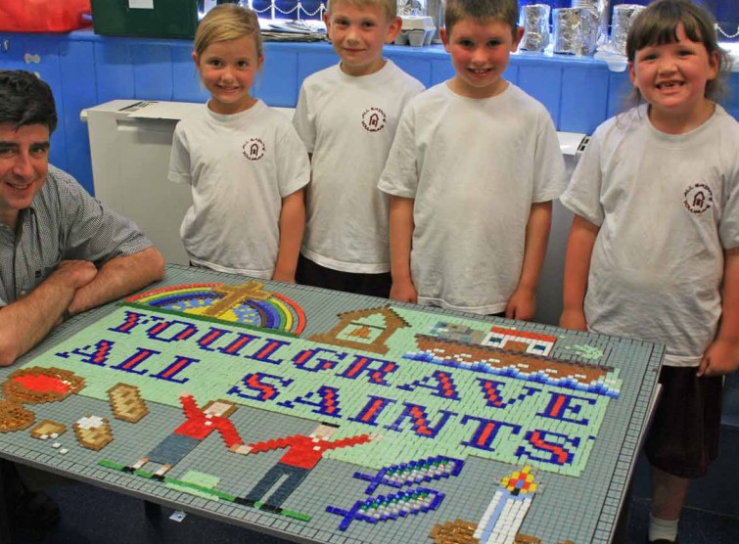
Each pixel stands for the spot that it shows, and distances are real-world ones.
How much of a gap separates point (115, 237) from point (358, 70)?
74 cm

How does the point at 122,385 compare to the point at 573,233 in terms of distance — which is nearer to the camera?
the point at 122,385

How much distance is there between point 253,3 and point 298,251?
1302 mm

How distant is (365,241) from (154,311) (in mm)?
638

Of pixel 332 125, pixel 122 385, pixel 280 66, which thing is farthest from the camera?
pixel 280 66

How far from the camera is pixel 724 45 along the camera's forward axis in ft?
9.16

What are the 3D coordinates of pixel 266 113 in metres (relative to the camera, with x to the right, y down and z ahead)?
(-0.26, -0.40, 2.33)

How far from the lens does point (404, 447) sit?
142 centimetres

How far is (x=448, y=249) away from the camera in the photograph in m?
2.17

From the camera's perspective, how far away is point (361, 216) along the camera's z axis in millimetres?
2336

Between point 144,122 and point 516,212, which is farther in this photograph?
point 144,122

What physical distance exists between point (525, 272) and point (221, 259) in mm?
749

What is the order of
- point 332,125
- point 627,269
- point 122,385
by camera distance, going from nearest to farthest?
point 122,385 < point 627,269 < point 332,125

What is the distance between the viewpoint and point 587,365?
1.69 m

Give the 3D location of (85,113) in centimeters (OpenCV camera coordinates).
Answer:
(-96, -53, 310)

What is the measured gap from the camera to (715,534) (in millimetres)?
2337

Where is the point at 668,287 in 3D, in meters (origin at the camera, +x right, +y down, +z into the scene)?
(0.62, 0.03, 1.95)

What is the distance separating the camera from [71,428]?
1.48m

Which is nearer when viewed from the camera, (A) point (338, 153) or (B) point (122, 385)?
(B) point (122, 385)

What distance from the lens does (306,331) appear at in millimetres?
1833

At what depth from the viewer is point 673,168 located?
1895mm

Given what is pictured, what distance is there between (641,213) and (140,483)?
1.16 metres

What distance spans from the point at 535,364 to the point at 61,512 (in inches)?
53.0
